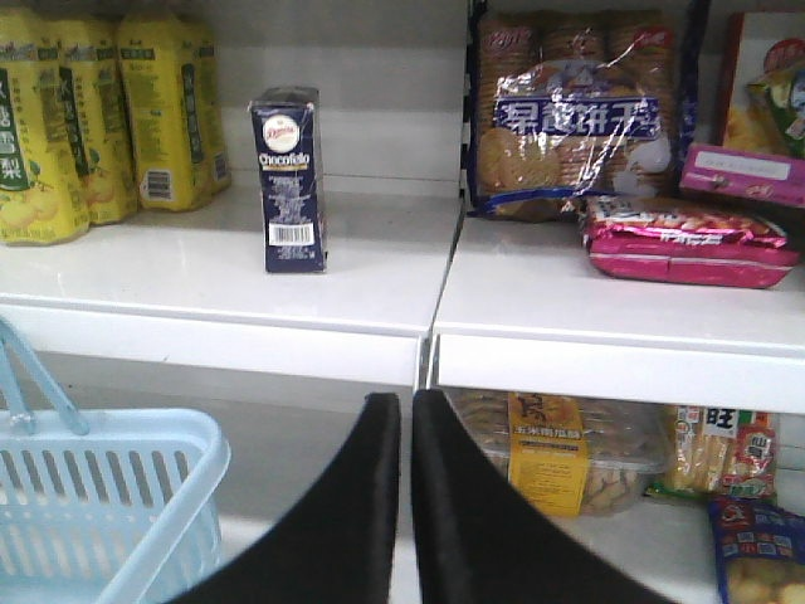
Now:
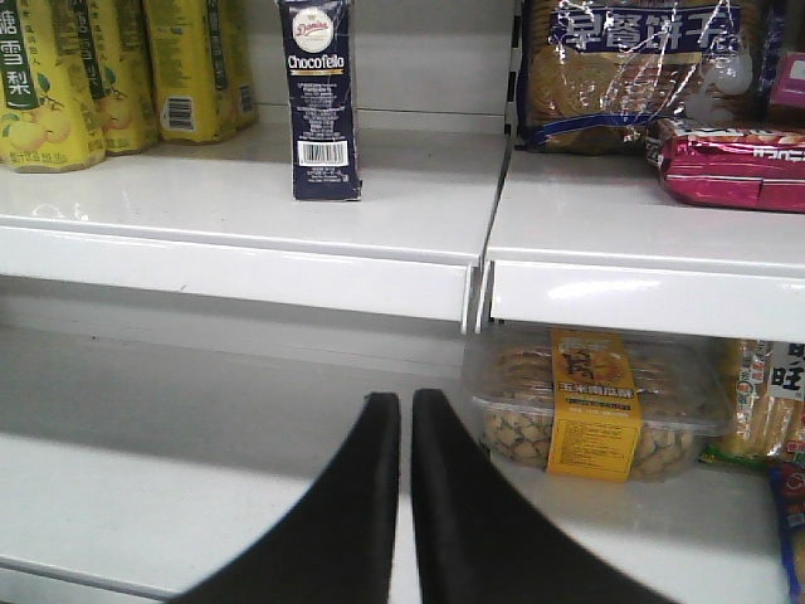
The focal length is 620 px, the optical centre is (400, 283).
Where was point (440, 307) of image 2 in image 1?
[394, 372]
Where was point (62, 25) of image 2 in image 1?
[51, 116]
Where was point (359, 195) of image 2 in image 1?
[324, 268]
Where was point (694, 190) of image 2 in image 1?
[613, 266]
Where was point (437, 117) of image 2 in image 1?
[397, 182]
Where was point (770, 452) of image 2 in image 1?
[708, 486]
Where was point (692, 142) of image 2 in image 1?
[609, 227]
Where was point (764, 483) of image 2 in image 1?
[703, 515]
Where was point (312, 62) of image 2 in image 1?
[281, 159]
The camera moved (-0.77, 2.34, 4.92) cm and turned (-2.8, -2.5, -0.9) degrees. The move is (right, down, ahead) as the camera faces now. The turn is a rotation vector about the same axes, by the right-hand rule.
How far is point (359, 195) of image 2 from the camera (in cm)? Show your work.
Same point in image 1: (324, 268)
Lens distortion: small
Corrected for the turn = (324, 268) rotated by (2.8, 2.5, 0.9) degrees = (352, 237)
Parallax in y = 237 - 195 = 42 px
Pixels from centre = 237 - 283 = -46 px
Depth = (focal length · move down - pixels from centre · move ahead) / parallax = (620 · 2.34 - (-46) · 4.92) / 42 = (1450.8 - (-226.32)) / 42 = 1677.12 / 42 = 39.9 cm
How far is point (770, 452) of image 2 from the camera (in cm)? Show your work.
Same point in image 1: (708, 486)
Lens distortion: small
Corrected for the turn = (708, 486) rotated by (2.8, 2.5, 0.9) degrees = (734, 462)
Parallax in x = 734 - 770 = -36 px
Pixels from centre = 734 - 400 = 334 px
Depth = (focal length · move right - pixels from centre · move ahead) / parallax = (620 · (-0.77) - 334 · 4.92) / (-36) = (-477.4 - 1643.28) / (-36) = -2120.68 / (-36) = 58.9 cm
